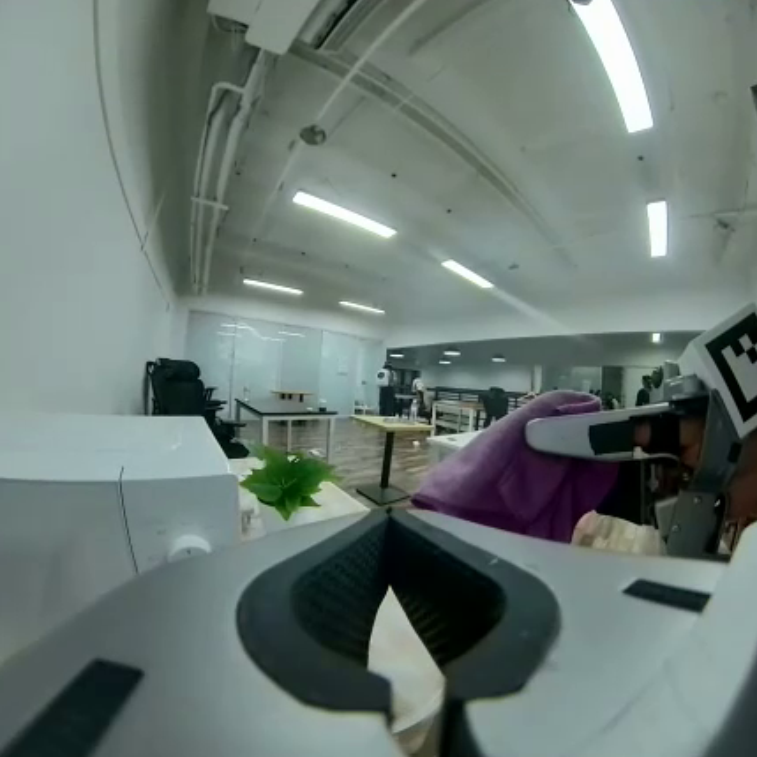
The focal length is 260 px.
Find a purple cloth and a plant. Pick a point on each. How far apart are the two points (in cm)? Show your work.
Purple cloth: at (521, 475), depth ≈ 17.3 cm
Plant: at (288, 479), depth ≈ 47.3 cm
Difference across the image ≈ 30.1 cm
Depth difference = 47.3 - 17.3 = 30.0 cm
Distance = √(difference across the image² + depth difference²) = √(30.1² + 30.0²) = 42.5 cm
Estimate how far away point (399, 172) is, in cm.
268.4
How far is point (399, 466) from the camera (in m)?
3.309
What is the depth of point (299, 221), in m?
3.886
